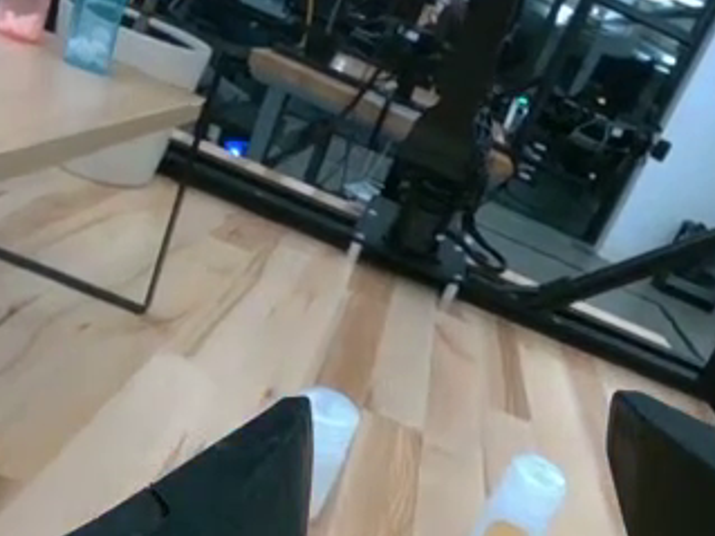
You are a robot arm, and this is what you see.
Depth estimate for pixel (x=341, y=19), please. I need it in centimeters. around 229.0cm
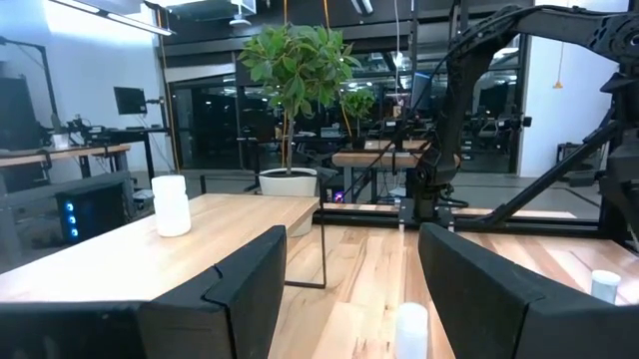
Depth estimate for pixel (x=67, y=175), please. I need it in centimeters. around 349.8cm
